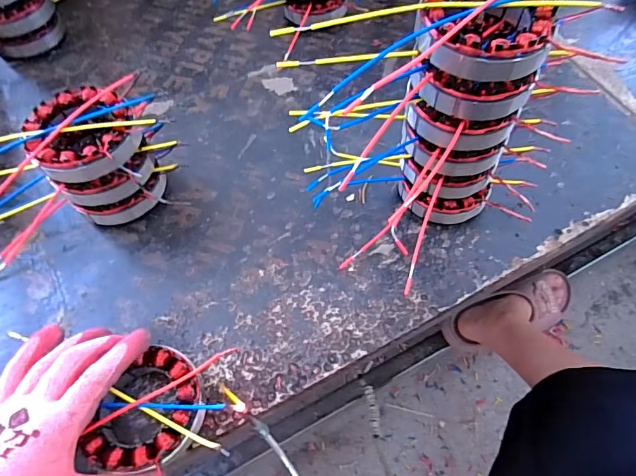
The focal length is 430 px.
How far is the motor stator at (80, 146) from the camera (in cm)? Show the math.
Opposite edges: (25, 143), (140, 143)
True size ≈ 9.5 cm
Size in pixels = 140 - 25 = 115 px
Depth = focal length · true size / size in pixels = 430 · 9.5 / 115 = 35.5 cm
